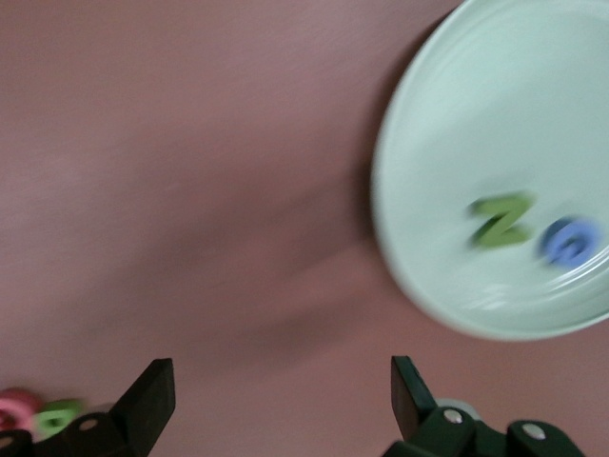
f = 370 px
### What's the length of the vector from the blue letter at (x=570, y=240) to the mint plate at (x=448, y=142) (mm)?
100 millimeters

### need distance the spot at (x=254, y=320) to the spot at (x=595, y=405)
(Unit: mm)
264 millimeters

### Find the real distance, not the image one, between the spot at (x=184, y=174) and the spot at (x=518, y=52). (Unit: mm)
185 millimeters

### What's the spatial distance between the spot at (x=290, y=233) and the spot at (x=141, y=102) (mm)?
103 millimeters

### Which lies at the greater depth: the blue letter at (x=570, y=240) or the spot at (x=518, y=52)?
The blue letter at (x=570, y=240)

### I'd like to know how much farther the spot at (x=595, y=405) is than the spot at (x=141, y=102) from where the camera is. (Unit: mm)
91 millimeters

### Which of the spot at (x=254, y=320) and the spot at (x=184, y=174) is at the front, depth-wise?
The spot at (x=184, y=174)

